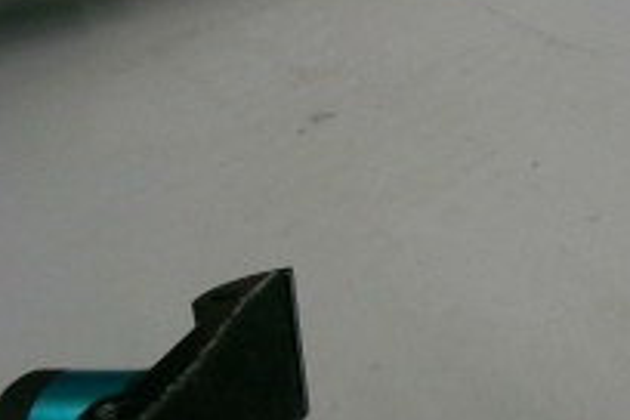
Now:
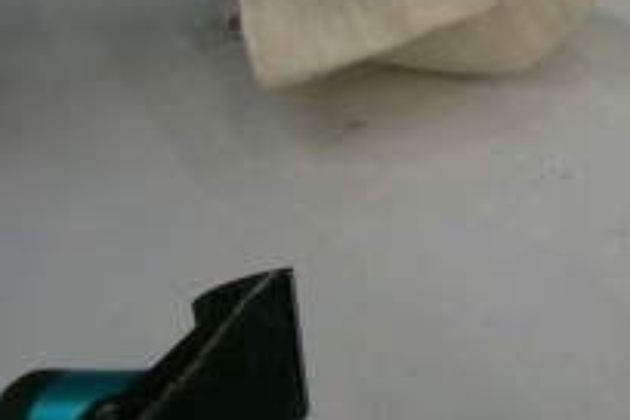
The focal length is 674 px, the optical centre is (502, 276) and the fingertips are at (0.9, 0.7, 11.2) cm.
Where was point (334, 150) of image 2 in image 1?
[300, 142]
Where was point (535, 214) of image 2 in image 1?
[503, 202]
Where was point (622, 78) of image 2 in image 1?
[594, 60]
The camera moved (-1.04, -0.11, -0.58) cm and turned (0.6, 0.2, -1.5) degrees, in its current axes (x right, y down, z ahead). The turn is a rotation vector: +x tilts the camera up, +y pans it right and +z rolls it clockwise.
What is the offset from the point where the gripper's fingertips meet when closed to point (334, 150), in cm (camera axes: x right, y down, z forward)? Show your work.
Match in image 1: (300, 142)
Lens distortion: small
With the camera's turn undone = (300, 142) rotated by (-0.6, -0.2, 1.5) degrees = (301, 144)
Disparity in x = 301 − 334 = -33 px
Pixels from centre = 301 − 502 = -201 px
Depth = (focal length × move right − pixels from centre × move ahead) ÷ disparity = (674 × (-1.04) − (-201) × (-0.58)) ÷ (-33) = (-700.96 − 116.58) ÷ (-33) = -817.54 ÷ (-33) = 24.8 cm
Right of the camera = (x − centre x) × depth ÷ focal length = (334 − 502) × 24.8 ÷ 674 = -6.2 cm
Down from the camera = (y − centre y) × depth ÷ focal length = (150 − 276) × 24.8 ÷ 674 = -4.6 cm
From the fingertips = (right, down, depth) − fingertips = (-6.2, -4.6, 24.8) − (0.9, 0.7, 11.2) = (-7.1, -5.3, 13.6) cm
Between the fingers? no
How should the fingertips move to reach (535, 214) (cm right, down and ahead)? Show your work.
Match in image 1: (503, 202)
Lens distortion: small
With the camera's turn undone = (503, 202) rotated by (-0.6, -0.2, 1.5) degrees = (502, 209)
Disparity in x = 502 − 535 = -33 px
Pixels from centre = 502 − 502 = 0 px
Depth = (focal length × move right − pixels from centre × move ahead) ÷ disparity = (674 × (-1.04) − 0 × (-0.58)) ÷ (-33) = (-700.96 − 0) ÷ (-33) = -700.96 ÷ (-33) = 21.2 cm
Right of the camera = (x − centre x) × depth ÷ focal length = (535 − 502) × 21.2 ÷ 674 = 1.0 cm
Down from the camera = (y − centre y) × depth ÷ focal length = (214 − 276) × 21.2 ÷ 674 = -2.0 cm
From the fingertips = (right, down, depth) − fingertips = (1.0, -2.0, 21.2) − (0.9, 0.7, 11.2) = (0.1, -2.7, 10.0) cm
Between the fingers? no
